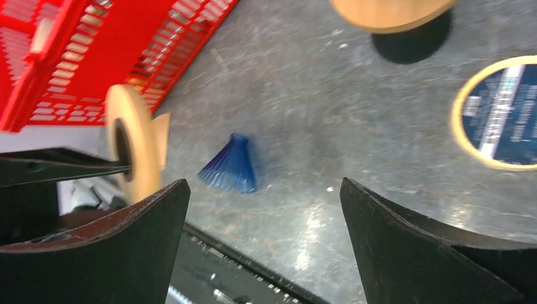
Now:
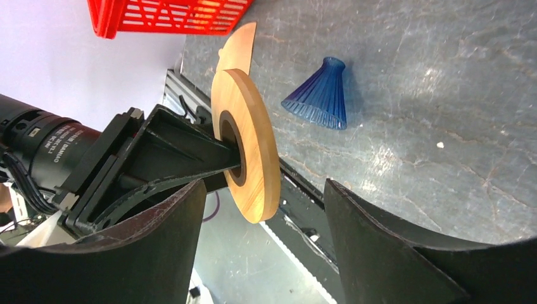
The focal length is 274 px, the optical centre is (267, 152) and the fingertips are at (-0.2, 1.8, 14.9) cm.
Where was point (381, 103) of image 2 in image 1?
[281, 164]
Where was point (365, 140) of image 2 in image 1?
[274, 197]
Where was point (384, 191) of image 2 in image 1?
[299, 239]
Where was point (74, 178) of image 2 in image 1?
out of view
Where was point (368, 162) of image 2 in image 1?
[281, 216]
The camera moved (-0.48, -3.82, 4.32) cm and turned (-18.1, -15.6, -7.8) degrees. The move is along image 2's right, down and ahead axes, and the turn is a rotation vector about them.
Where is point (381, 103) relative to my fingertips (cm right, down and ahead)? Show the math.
Same point in image 1: (281, 164)
Lens distortion: small
Without the rotation = (281, 164) rotated by (18.1, 15.6, 7.8) degrees = (366, 81)
Disparity in y = 81 − 103 = -22 px
Pixels from centre = 81 − 152 = -71 px
Depth = (focal length × move down − pixels from centre × move ahead) ÷ disparity = (274 × (-3.82) − (-71) × 4.32) ÷ (-22) = (-1046.68 − (-306.72)) ÷ (-22) = -739.96 ÷ (-22) = 33.6 cm
Right of the camera = (x − centre x) × depth ÷ focal length = (381 − 267) × 33.6 ÷ 274 = 14.0 cm
Down from the camera = (y − centre y) × depth ÷ focal length = (103 − 152) × 33.6 ÷ 274 = -6.0 cm
From the fingertips = (right, down, depth) − fingertips = (14.0, -6.0, 33.6) − (-0.2, 1.8, 14.9) = (14.2, -7.8, 18.7) cm
Is that point where the fingertips would close? no
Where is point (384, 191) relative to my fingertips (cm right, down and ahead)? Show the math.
Same point in image 1: (299, 239)
Lens distortion: small
Without the rotation = (299, 239) rotated by (18.1, 15.6, 7.8) degrees = (369, 161)
Disparity in y = 161 − 191 = -30 px
Pixels from centre = 161 − 152 = 9 px
Depth = (focal length × move down − pixels from centre × move ahead) ÷ disparity = (274 × (-3.82) − 9 × 4.32) ÷ (-30) = (-1046.68 − 38.88) ÷ (-30) = -1085.56 ÷ (-30) = 36.2 cm
Right of the camera = (x − centre x) × depth ÷ focal length = (384 − 267) × 36.2 ÷ 274 = 15.5 cm
Down from the camera = (y − centre y) × depth ÷ focal length = (191 − 152) × 36.2 ÷ 274 = 5.2 cm
From the fingertips = (right, down, depth) − fingertips = (15.5, 5.2, 36.2) − (-0.2, 1.8, 14.9) = (15.7, 3.4, 21.3) cm
Is that point where the fingertips would close? no
